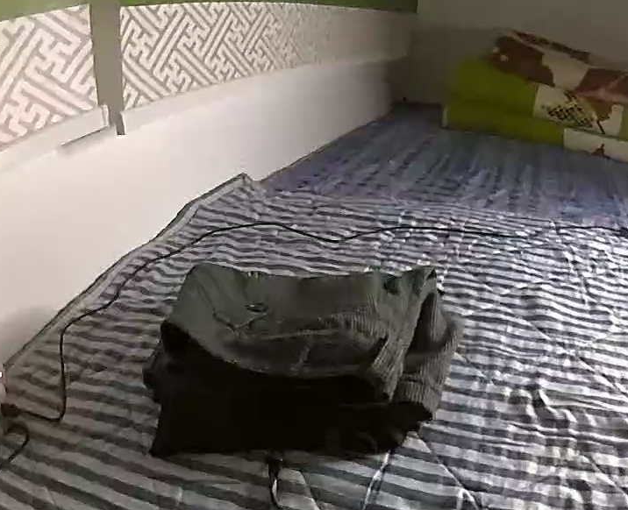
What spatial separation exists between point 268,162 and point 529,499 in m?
0.837

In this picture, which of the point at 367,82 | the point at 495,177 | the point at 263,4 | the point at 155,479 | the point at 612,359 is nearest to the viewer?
the point at 155,479

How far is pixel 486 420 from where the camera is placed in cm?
52.0

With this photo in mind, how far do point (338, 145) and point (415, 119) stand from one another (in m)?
0.381

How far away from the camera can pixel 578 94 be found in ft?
4.414

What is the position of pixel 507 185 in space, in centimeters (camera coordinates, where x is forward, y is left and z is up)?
(114.4, -41.7, 16.9)

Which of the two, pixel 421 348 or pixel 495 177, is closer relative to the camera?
pixel 421 348

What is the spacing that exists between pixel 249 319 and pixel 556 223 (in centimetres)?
64.7

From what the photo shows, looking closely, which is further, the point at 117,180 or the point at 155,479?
the point at 117,180

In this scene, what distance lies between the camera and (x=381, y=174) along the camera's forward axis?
3.957ft

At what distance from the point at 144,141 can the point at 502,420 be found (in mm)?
590

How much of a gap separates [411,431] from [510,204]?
0.670 meters

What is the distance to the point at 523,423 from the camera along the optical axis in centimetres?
50.8

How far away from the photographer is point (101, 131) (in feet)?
2.115

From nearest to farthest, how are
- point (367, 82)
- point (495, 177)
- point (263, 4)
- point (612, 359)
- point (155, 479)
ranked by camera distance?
point (155, 479) → point (612, 359) → point (263, 4) → point (495, 177) → point (367, 82)

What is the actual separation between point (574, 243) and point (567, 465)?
0.533m

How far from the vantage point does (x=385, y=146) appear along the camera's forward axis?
1.411 metres

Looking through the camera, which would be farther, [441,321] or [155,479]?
[441,321]

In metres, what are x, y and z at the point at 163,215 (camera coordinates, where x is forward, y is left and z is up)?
(0.818, 0.230, 0.069)

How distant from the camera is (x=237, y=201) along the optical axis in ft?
3.372

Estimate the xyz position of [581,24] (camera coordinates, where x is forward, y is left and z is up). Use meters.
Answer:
(1.572, -0.851, 0.846)

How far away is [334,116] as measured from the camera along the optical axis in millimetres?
1365

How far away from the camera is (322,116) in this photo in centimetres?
129.2
